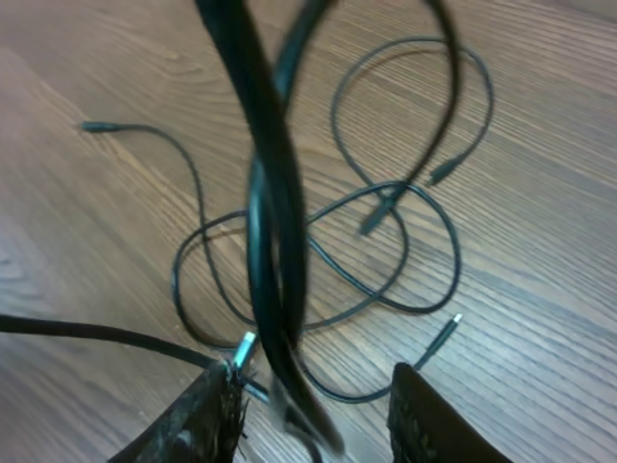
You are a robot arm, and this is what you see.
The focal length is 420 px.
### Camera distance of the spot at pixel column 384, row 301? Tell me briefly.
31.5 cm from the camera.

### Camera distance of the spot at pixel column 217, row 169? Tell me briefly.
41.8 cm from the camera.

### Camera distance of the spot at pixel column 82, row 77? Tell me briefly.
51.4 cm from the camera.

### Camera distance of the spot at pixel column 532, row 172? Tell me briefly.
34.4 cm from the camera.

